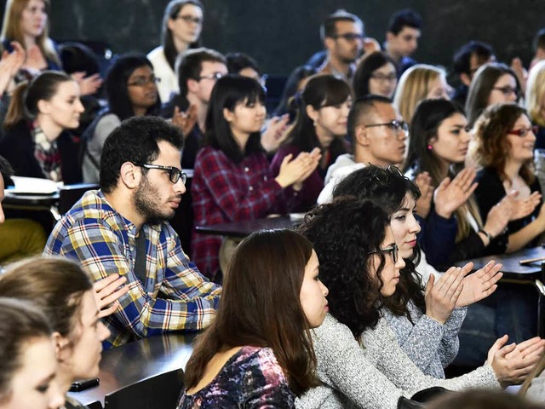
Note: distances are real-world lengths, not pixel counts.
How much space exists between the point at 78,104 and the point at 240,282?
580cm

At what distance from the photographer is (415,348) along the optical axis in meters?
4.63

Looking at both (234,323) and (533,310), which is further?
(533,310)

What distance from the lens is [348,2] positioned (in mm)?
16651

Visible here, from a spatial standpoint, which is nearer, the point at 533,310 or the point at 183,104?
the point at 533,310

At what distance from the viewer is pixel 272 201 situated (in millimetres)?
8010

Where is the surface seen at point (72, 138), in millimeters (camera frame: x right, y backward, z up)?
(-1171, -9928, 387)

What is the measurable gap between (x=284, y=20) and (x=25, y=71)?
20.1ft

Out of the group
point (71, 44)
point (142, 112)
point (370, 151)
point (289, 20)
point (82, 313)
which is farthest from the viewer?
point (289, 20)

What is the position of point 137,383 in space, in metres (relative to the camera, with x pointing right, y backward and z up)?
(-0.30, -3.74, -0.40)

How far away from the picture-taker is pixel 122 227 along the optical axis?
4.95m

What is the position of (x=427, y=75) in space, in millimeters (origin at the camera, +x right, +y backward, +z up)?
(1022, -11201, 853)

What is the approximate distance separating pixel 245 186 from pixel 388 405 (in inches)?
167

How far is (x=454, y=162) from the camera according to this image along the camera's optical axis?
26.7ft

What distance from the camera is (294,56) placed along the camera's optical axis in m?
16.8

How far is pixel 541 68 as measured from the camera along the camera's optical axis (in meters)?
10.9

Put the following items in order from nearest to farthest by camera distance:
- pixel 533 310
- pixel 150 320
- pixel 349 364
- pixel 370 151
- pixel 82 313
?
pixel 82 313 < pixel 349 364 < pixel 150 320 < pixel 533 310 < pixel 370 151

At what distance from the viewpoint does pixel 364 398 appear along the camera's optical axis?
3999 mm

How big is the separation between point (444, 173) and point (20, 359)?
564 centimetres

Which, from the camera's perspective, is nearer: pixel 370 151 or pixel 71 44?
pixel 370 151

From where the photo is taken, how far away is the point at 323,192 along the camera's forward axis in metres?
6.63

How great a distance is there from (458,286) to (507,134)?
3.69 meters

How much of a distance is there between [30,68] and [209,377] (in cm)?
801
